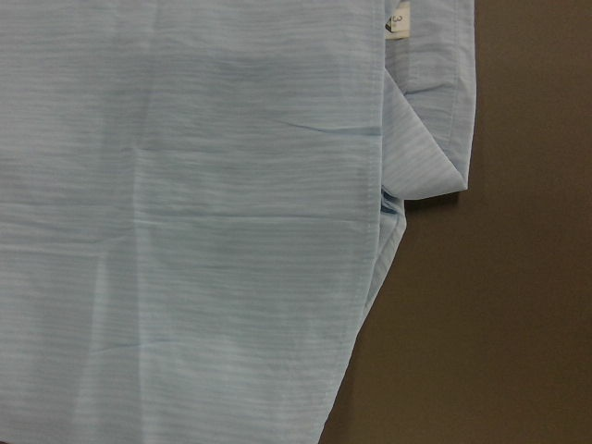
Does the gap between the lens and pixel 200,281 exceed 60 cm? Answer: No.
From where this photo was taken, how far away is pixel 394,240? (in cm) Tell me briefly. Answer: Around 26.5 cm.
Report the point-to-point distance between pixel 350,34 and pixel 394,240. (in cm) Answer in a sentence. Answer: They're about 13.6 cm apart.
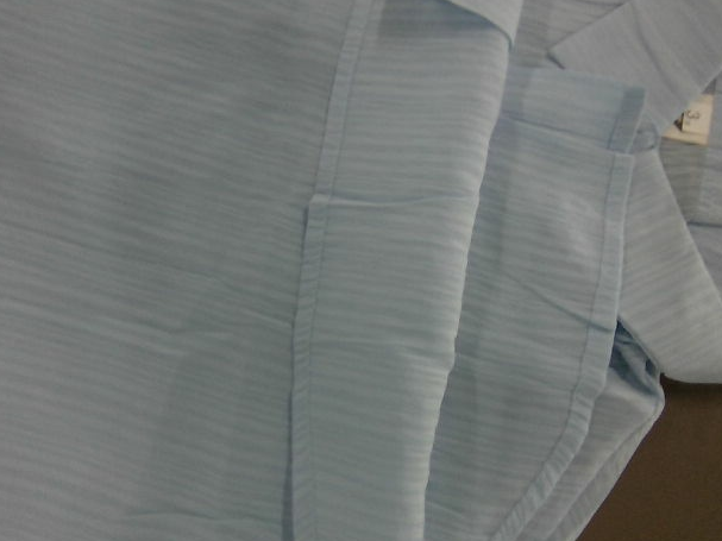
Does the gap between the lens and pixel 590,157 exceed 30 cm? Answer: No.
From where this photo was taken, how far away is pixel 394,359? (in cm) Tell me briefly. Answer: Around 22.0 cm.
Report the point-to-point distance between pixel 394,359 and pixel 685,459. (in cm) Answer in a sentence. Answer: They're about 12.9 cm apart.
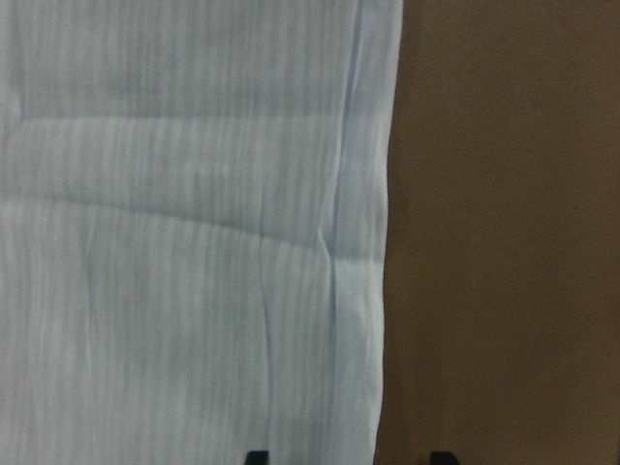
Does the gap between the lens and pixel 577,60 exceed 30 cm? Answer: No.
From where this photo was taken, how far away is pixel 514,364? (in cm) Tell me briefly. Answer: Around 15.1 cm.
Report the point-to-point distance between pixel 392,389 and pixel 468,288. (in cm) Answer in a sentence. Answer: They're about 4.3 cm apart.
